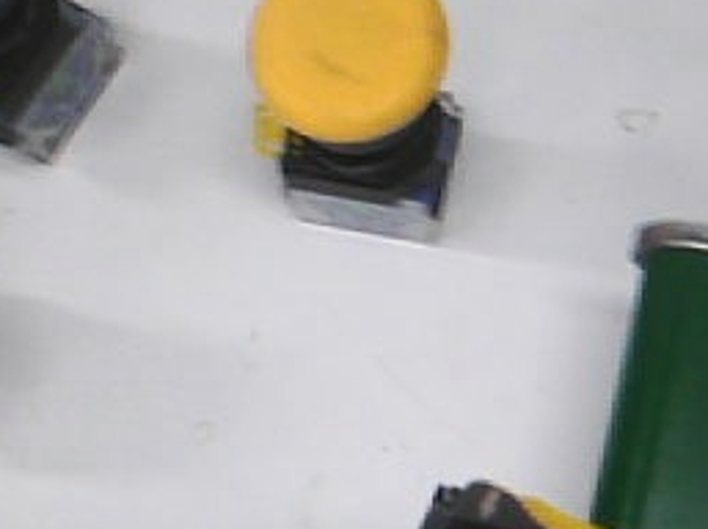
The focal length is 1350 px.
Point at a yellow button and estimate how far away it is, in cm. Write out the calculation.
Pixel: (348, 48)
Edges: (252, 46), (447, 46)
Span in the image = 447 - 252 = 195 px
True span ~ 3.7 cm
Depth = focal length * true span / span in the image = 1350 * 3.7 / 195 = 25.6 cm
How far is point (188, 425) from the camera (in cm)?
31.5
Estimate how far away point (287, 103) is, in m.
0.253
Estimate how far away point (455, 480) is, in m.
0.311
